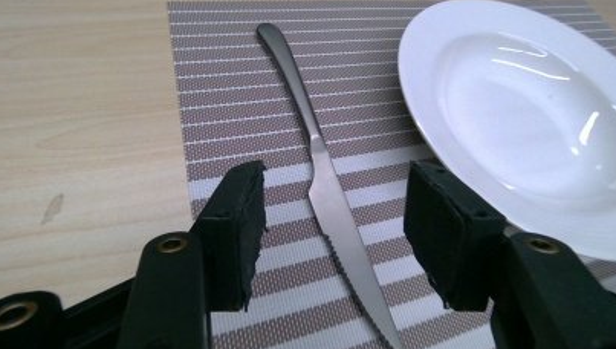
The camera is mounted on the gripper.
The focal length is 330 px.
- estimated depth of the striped placemat seen at 237,86 (mm): 219
- point 170,5 depth value (mm): 242
- point 535,45 distance from lens (mm): 265
- point 547,216 farther than point 199,273 by (mm): 121
- distance from camera to point 422,196 (mm): 93
- far object point 338,326 vs point 583,106: point 583,106
